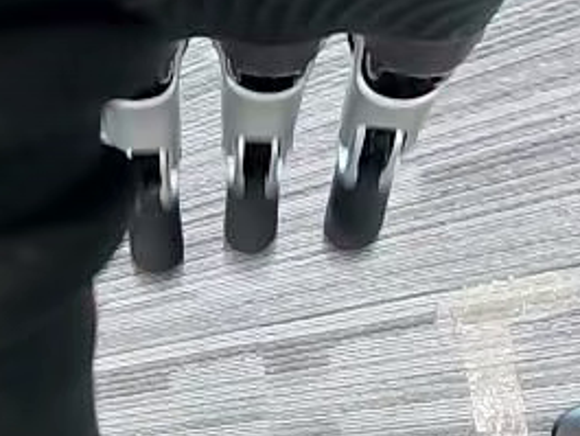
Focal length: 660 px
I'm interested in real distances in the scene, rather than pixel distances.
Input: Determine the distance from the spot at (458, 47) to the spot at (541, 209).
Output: 19.4 inches
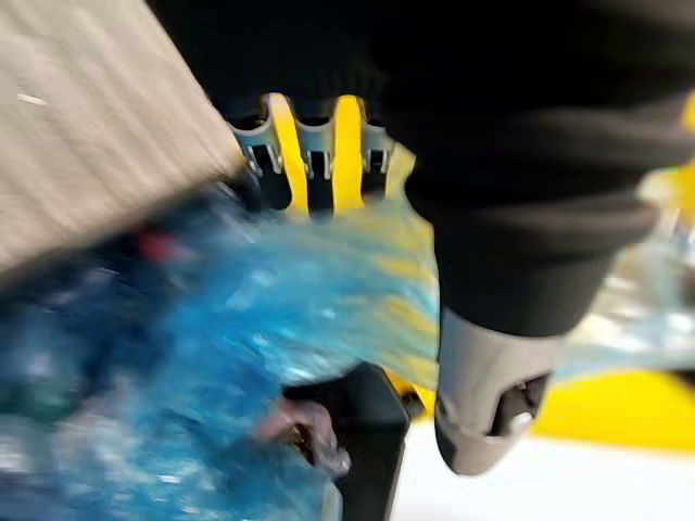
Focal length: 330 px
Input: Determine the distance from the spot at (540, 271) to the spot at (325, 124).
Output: 4.6 inches
